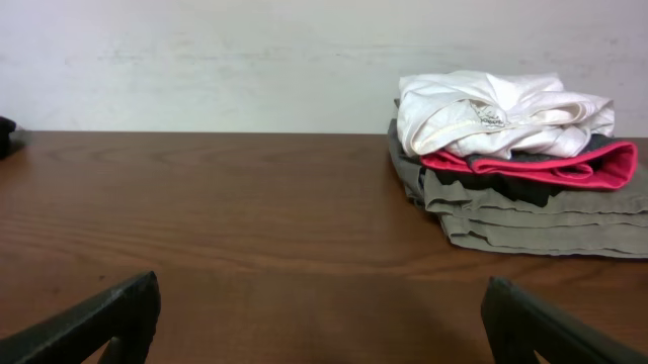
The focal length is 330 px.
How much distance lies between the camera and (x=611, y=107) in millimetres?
367

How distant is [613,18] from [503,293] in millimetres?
614

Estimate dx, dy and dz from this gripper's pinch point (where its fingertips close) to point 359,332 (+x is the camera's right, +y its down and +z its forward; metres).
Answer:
(0.032, 0.089, 0.173)

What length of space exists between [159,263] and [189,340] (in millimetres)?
105

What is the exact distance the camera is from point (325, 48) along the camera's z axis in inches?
21.45

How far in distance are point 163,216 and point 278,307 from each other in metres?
0.208

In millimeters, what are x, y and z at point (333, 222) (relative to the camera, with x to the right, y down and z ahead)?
(15, 50, 389)

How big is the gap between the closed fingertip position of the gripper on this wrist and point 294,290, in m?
0.223

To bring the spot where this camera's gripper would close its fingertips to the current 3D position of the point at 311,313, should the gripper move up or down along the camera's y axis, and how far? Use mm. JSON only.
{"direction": "down", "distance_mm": 81}

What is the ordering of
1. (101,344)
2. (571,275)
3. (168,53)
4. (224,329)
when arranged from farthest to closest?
1. (168,53)
2. (571,275)
3. (224,329)
4. (101,344)

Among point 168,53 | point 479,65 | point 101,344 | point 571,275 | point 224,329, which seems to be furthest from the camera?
point 168,53

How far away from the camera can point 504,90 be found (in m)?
0.417

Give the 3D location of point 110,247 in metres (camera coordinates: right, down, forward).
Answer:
(-0.232, 0.074, 0.360)

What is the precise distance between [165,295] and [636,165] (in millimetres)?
476

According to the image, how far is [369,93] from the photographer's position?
0.577m

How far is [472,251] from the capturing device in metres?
0.343

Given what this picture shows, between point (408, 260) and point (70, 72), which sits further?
point (70, 72)

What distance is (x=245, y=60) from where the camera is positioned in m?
0.567

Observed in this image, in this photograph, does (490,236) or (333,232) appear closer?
(490,236)

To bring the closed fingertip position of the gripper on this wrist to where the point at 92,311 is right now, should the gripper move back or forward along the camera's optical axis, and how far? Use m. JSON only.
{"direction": "back", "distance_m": 0.028}

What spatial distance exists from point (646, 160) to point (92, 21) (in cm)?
92.9

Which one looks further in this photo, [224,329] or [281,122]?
[281,122]

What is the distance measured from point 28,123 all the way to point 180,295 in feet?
2.105

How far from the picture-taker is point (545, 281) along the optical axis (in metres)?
0.306

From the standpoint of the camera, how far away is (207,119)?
63.1cm

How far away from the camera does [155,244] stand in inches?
14.31

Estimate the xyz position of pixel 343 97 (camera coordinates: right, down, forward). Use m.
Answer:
(0.041, -0.148, 0.585)
